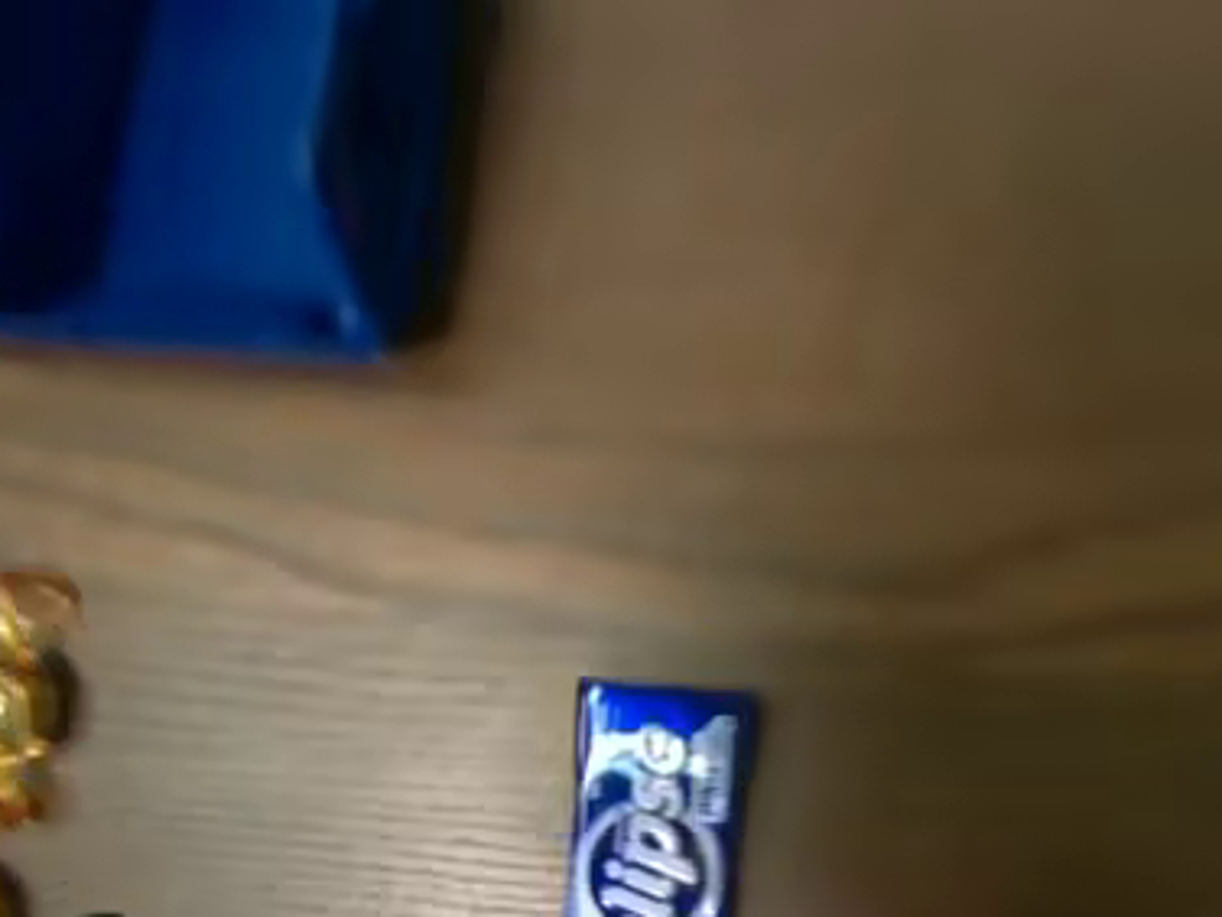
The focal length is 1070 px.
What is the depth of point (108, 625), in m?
0.264
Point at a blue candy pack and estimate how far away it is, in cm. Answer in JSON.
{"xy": [667, 736], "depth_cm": 23.5}
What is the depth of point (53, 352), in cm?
27.3
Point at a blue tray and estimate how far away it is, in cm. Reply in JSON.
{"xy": [141, 173], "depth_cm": 27.5}
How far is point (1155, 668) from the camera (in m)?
0.258
